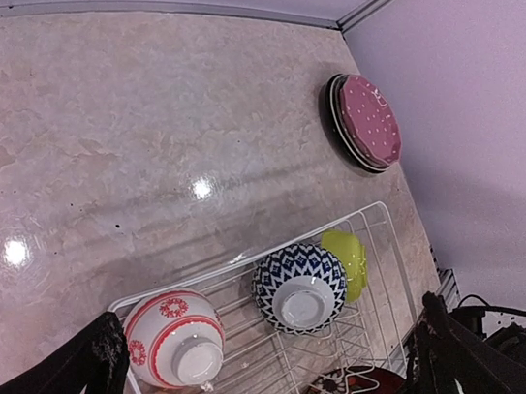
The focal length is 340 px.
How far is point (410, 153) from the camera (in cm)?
84.0
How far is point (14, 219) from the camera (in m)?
0.28
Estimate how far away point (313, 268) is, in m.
0.36
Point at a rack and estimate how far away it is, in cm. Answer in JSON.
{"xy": [268, 360], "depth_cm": 40.6}
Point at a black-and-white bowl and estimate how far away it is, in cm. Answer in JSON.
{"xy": [298, 287], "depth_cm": 34.4}
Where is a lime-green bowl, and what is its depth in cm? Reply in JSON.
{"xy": [344, 244], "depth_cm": 41.7}
